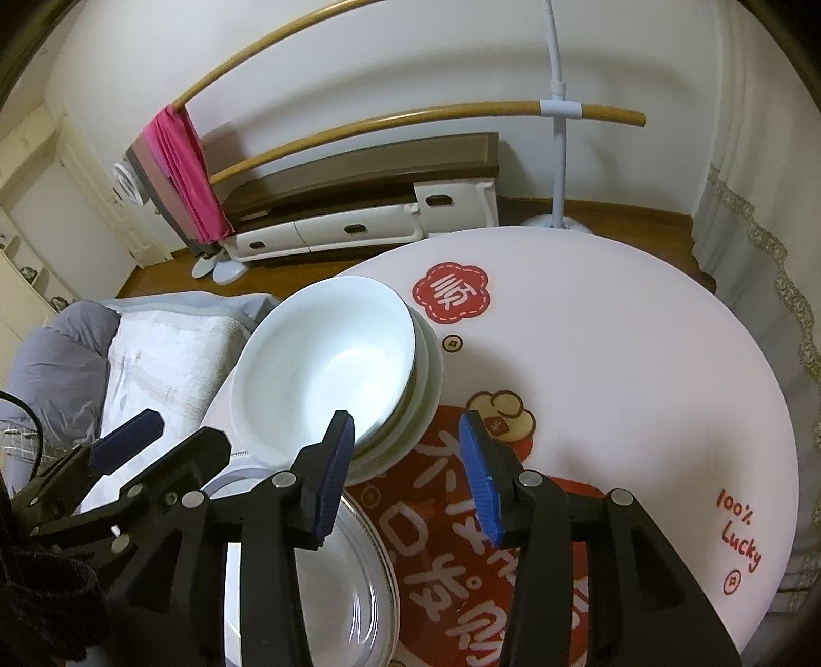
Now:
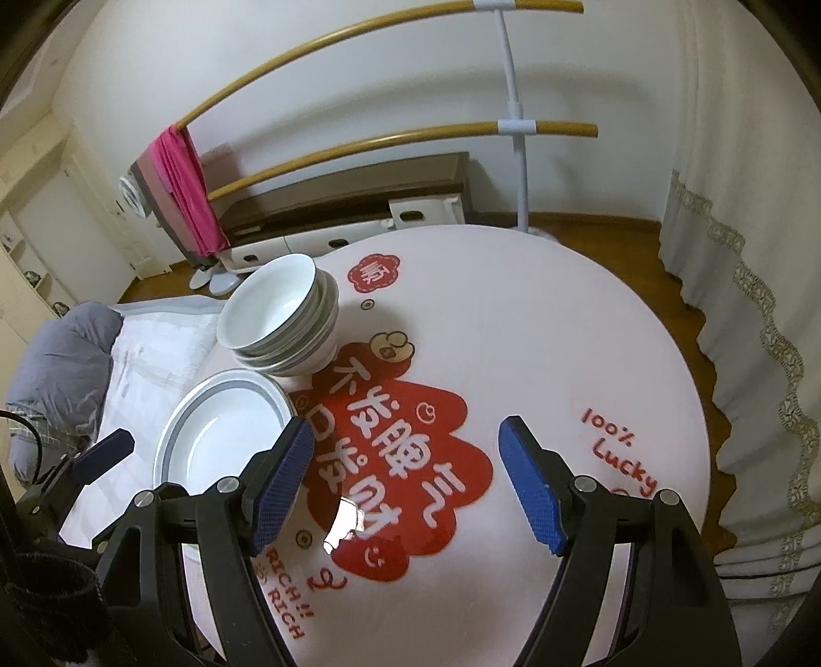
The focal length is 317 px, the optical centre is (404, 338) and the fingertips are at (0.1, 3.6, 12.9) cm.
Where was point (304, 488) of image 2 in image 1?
[391, 616]
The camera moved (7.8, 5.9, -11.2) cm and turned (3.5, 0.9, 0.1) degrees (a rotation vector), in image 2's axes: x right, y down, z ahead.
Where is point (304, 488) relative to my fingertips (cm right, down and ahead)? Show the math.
Match in image 1: (391, 616)
Lens distortion: too large to triangulate
Estimated depth ≈ 24.9 cm
Right of the camera ≈ -8.9 cm
Down from the camera ≈ 13.4 cm
From the fingertips = (right, down, depth) − fingertips = (-8.9, 13.4, 24.9) − (0.1, 3.6, 12.9) = (-9.0, 9.8, 12.0) cm
Between the fingers? no
